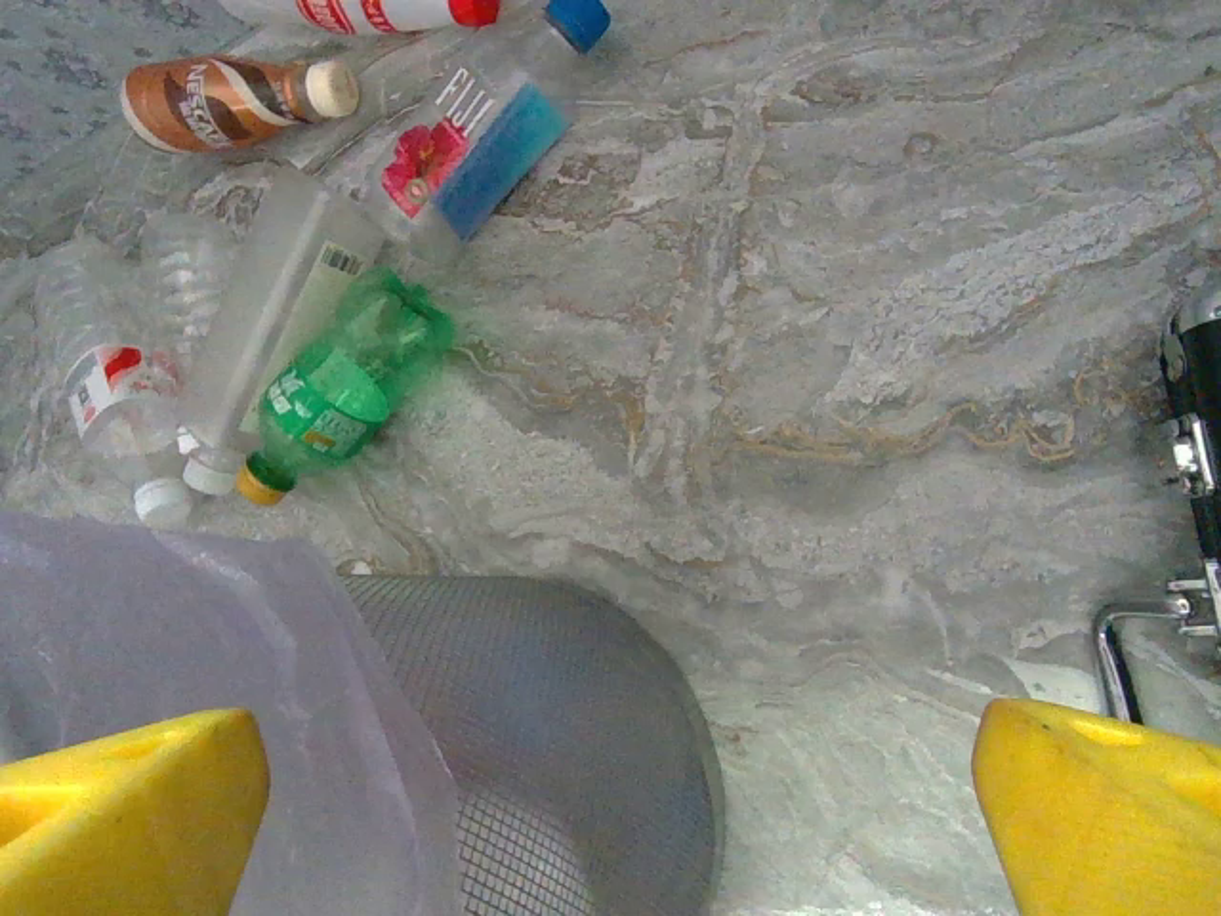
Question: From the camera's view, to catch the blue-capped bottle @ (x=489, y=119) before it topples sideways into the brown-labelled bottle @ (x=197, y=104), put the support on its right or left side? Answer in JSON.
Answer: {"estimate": "left"}

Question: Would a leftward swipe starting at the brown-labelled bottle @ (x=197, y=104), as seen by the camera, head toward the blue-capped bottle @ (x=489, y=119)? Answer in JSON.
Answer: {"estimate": "no"}

